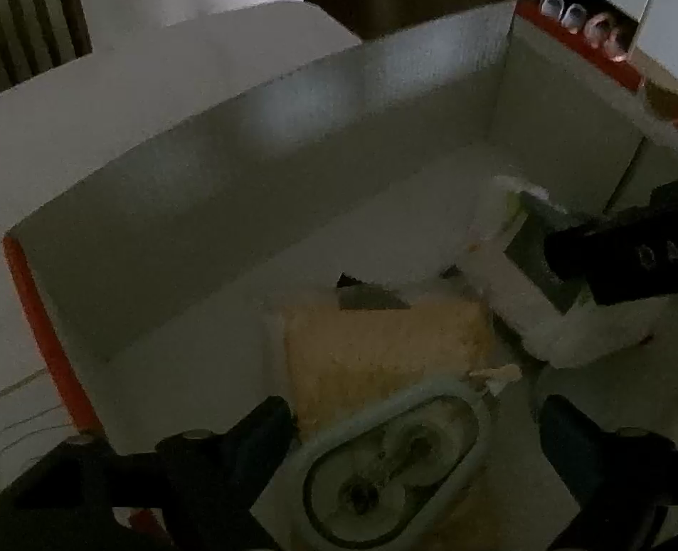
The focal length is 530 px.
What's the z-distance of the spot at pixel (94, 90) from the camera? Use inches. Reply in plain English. From where the picture was taken, the spot at pixel (94, 90) is about 15.0 in away.
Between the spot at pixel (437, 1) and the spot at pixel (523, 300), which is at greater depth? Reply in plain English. Ranking the spot at pixel (437, 1) and the spot at pixel (523, 300) by depth, the farther comes out as the spot at pixel (437, 1).
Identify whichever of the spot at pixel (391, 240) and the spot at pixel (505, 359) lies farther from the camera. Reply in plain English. Of the spot at pixel (391, 240) and the spot at pixel (505, 359), the one farther from the camera is the spot at pixel (391, 240).
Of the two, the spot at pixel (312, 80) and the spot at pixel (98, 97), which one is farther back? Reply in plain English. Comparing how far the spot at pixel (312, 80) and the spot at pixel (98, 97) are from the camera, the farther is the spot at pixel (98, 97).
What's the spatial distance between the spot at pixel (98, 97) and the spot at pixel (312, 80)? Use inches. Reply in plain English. The straight-line distance between the spot at pixel (98, 97) and the spot at pixel (312, 80) is 9.7 in.
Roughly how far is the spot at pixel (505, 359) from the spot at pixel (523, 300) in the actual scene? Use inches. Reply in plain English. distance from the spot at pixel (505, 359) to the spot at pixel (523, 300) is roughly 1.3 in
